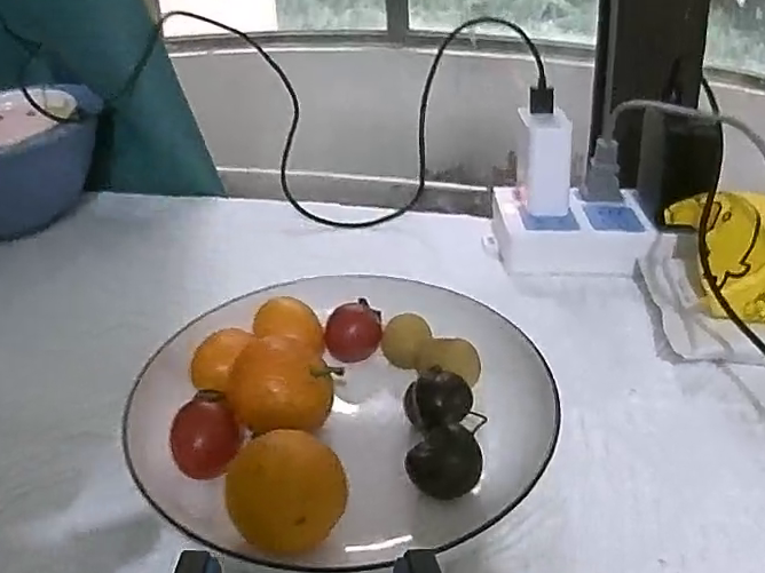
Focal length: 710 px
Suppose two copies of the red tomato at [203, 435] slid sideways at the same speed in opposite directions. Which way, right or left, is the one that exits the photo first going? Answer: left
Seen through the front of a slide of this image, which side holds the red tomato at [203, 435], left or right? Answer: left
